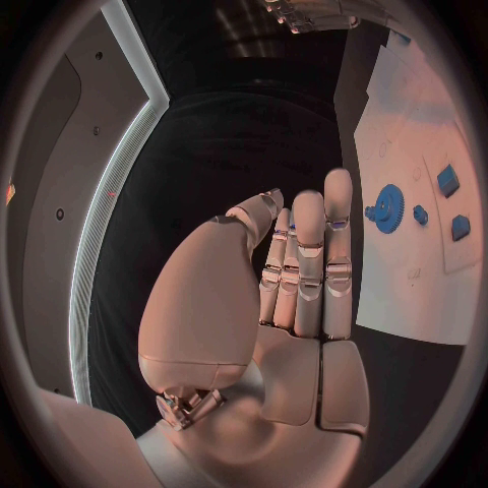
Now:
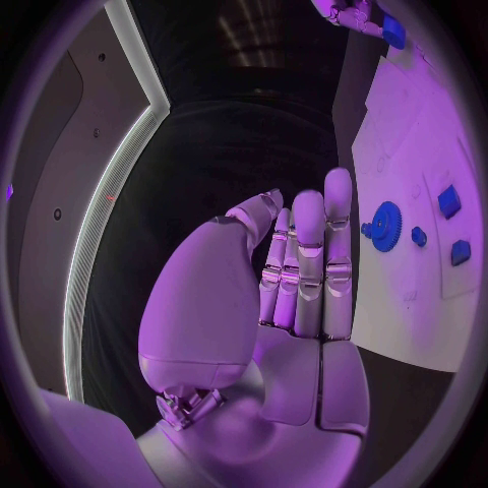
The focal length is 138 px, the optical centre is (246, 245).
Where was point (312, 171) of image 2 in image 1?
[314, 160]
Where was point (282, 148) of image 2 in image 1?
[283, 138]
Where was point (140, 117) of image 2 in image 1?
[140, 113]
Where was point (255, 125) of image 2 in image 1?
[256, 116]
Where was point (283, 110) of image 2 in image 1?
[283, 100]
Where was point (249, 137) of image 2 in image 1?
[251, 128]
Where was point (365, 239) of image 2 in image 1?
[369, 222]
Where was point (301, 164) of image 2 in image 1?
[303, 153]
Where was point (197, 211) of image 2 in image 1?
[200, 203]
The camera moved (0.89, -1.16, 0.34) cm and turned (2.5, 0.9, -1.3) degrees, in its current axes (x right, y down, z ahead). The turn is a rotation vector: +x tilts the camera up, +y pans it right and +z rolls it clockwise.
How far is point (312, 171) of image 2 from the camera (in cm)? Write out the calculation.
In image 1: (314, 160)
Lens distortion: too large to triangulate
Estimated depth ≈ 61.8 cm
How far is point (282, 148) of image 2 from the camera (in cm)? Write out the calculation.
In image 1: (283, 138)
Lens distortion: too large to triangulate
Estimated depth ≈ 67.9 cm
